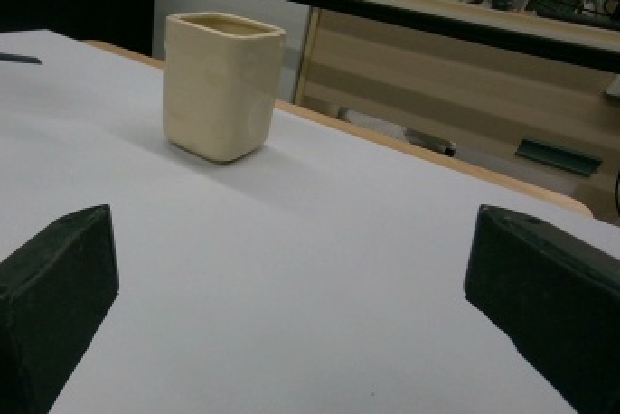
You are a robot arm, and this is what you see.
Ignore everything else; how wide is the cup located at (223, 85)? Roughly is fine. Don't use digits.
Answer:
Four inches.
